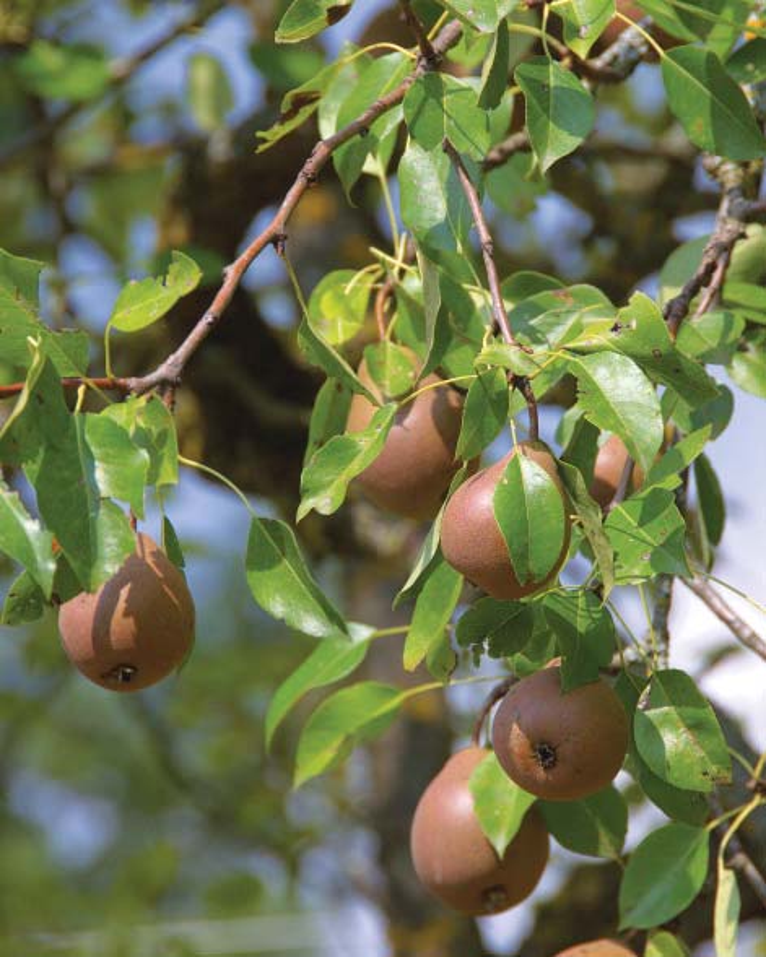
Can I get the width of the ripening pear at (130, 623)?
roughly 0.060 metres
Can I get the width of the brown pear at (469, 847)?
roughly 0.066 metres
Can I get the width of the russeted pear at (412, 447)?
roughly 0.051 metres
What length does the glossy leaf at (530, 517) have?
roughly 0.051 metres
So how long's the russeted pear at (412, 447)?
roughly 0.074 metres
